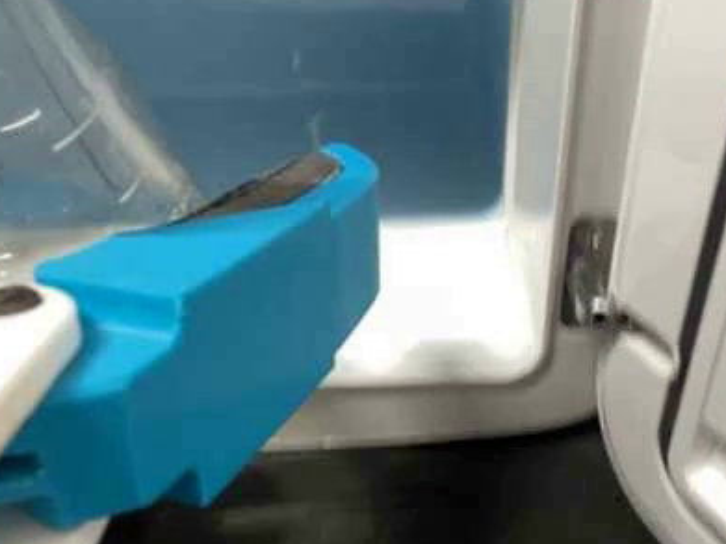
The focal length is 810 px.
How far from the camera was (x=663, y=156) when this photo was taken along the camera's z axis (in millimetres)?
166

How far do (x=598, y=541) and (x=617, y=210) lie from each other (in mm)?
85

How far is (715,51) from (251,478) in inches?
6.37

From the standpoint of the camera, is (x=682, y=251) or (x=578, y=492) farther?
(x=578, y=492)

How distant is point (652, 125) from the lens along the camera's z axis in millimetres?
167

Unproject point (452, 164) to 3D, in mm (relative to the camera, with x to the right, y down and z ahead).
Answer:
(31, -38, 286)

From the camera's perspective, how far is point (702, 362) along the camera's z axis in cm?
16.4

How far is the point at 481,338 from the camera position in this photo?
0.764 ft

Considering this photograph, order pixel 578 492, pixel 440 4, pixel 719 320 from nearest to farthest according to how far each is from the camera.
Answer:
1. pixel 719 320
2. pixel 578 492
3. pixel 440 4

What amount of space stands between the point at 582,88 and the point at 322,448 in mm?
125

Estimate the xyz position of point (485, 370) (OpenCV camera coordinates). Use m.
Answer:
(0.034, 0.028, 0.223)

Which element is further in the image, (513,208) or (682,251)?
(513,208)

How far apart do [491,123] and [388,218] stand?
48 millimetres

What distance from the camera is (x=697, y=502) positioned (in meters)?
0.175

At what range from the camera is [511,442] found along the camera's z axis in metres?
0.233

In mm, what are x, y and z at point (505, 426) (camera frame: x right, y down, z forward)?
(41, 45, 229)

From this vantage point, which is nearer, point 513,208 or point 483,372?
point 483,372

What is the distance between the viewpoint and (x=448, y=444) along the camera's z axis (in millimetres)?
234

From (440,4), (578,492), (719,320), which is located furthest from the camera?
(440,4)

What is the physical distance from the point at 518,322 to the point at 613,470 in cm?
5.0

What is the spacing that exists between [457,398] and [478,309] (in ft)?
0.105

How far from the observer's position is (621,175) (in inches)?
7.26

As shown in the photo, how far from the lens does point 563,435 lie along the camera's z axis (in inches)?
9.19
